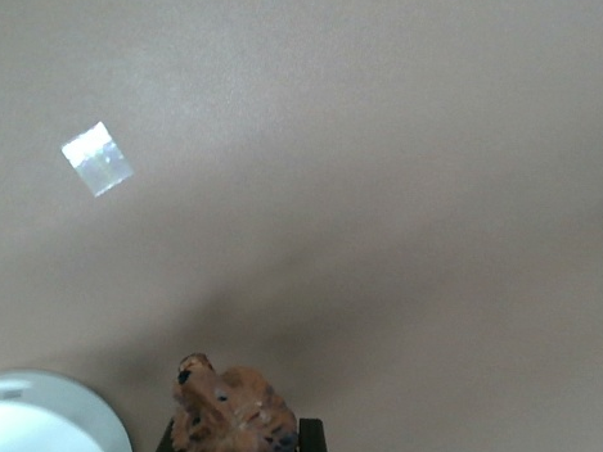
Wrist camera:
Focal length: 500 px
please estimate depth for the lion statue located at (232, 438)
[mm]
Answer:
125 millimeters
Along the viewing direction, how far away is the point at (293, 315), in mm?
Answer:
281 millimeters
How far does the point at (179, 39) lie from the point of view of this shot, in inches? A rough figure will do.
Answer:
10 inches
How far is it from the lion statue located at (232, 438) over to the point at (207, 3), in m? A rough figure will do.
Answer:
0.21 meters
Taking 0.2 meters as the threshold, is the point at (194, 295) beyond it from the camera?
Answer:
yes
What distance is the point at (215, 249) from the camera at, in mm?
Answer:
267 millimeters
